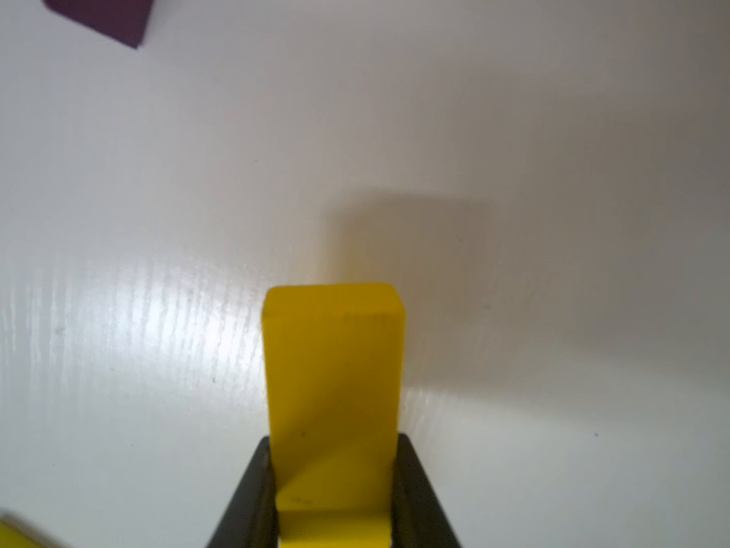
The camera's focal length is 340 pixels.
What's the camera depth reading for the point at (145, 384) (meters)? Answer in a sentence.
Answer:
The point at (145, 384) lies at roughly 0.107 meters from the camera.
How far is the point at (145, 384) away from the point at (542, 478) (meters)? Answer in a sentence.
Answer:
The point at (145, 384) and the point at (542, 478) sit about 0.140 meters from each other.
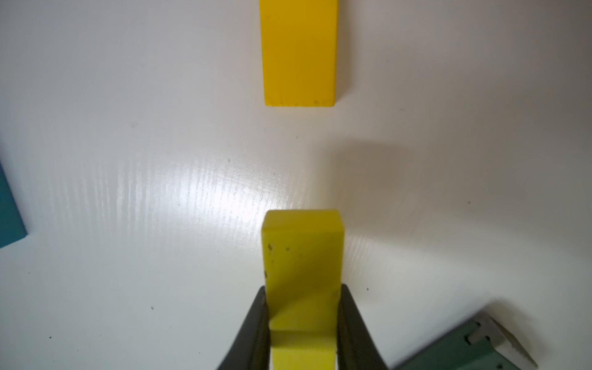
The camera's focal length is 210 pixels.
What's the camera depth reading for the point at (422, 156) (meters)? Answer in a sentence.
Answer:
The point at (422, 156) lies at roughly 0.104 meters from the camera.
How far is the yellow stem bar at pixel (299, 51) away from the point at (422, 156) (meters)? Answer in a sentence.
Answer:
The yellow stem bar at pixel (299, 51) and the point at (422, 156) sit about 0.075 meters from each other.
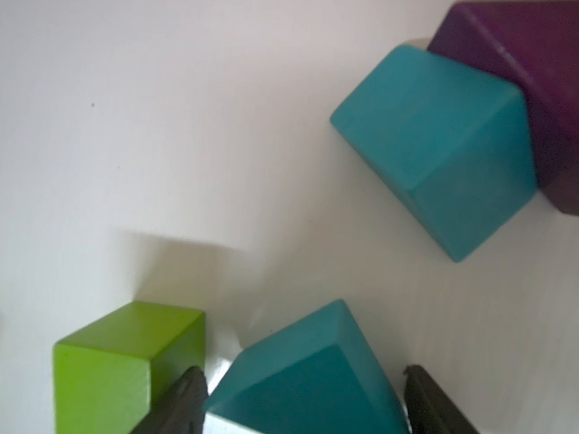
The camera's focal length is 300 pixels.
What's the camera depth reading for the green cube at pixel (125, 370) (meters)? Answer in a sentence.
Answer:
The green cube at pixel (125, 370) lies at roughly 0.081 meters from the camera.
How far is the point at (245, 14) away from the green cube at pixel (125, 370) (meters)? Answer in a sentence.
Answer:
The point at (245, 14) and the green cube at pixel (125, 370) sit about 0.103 meters from each other.
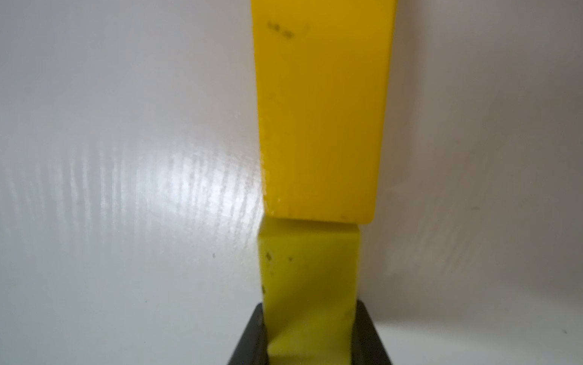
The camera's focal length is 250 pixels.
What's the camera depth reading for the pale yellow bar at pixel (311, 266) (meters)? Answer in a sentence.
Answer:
The pale yellow bar at pixel (311, 266) lies at roughly 0.072 meters from the camera.
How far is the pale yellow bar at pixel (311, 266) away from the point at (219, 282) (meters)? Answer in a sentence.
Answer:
The pale yellow bar at pixel (311, 266) and the point at (219, 282) sit about 0.044 meters from each other.
